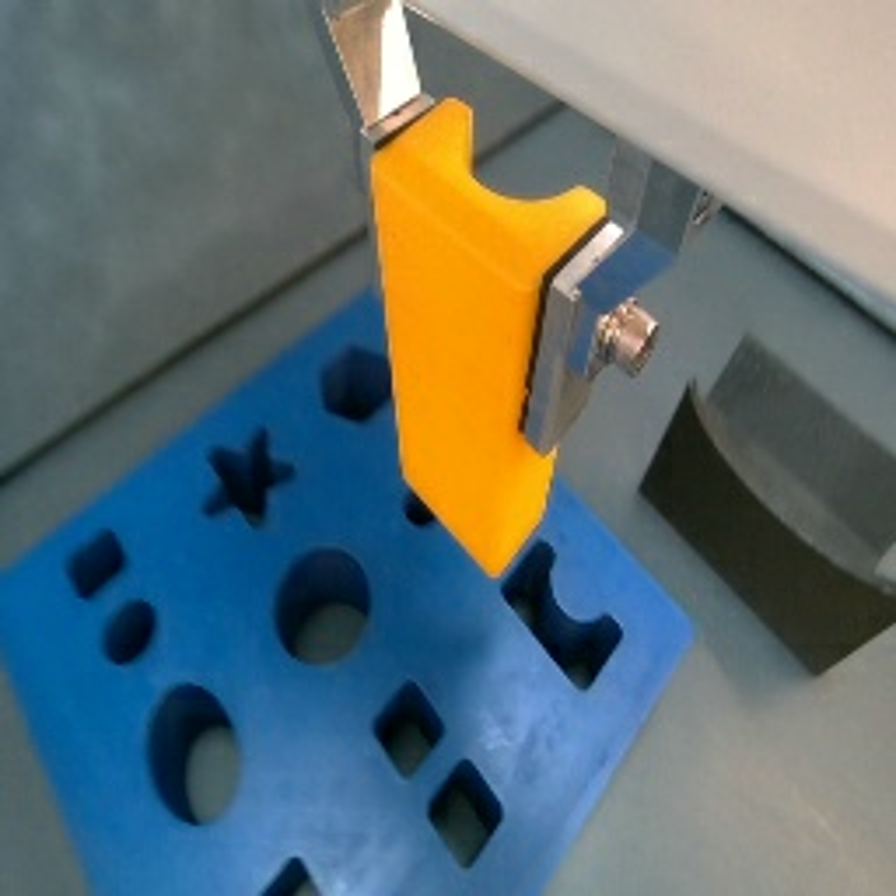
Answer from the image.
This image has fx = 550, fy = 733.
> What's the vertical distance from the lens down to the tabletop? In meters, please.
It's 0.277 m up.
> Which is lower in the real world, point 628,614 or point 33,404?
It's point 33,404.
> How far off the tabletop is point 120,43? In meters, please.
Its height is 0.111 m.
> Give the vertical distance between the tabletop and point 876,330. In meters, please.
It's 0.000 m up.
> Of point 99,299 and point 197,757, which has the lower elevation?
It's point 197,757.
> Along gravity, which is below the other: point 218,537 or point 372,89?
Point 218,537 is lower.
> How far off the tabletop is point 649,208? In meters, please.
It's 0.224 m up.
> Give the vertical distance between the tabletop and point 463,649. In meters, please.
It's 0.048 m up.
